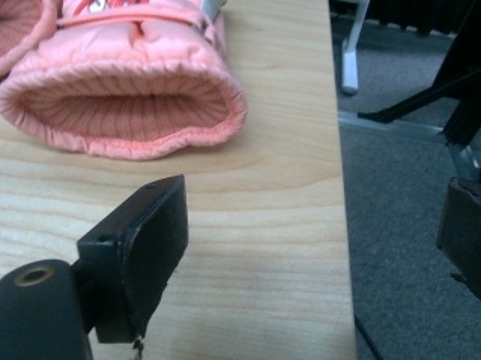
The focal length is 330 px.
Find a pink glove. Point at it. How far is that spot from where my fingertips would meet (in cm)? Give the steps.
Where the fingertips would meet: pixel (306, 198), depth ≈ 11.2 cm
Pink glove: pixel (128, 98), depth ≈ 14.4 cm
Forward = object depth − fingertip depth = 14.4 − 11.2 = 3.2 cm
Right of the fingertips ≈ -7.6 cm
Down from the fingertips ≈ -4.3 cm
Total distance = √(forward² + right² + down²) = √(3.2² + (-7.6)² + (-4.3)²) = 9.3 cm
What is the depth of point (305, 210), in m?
0.152
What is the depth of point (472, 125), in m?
1.152
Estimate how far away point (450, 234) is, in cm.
9.0
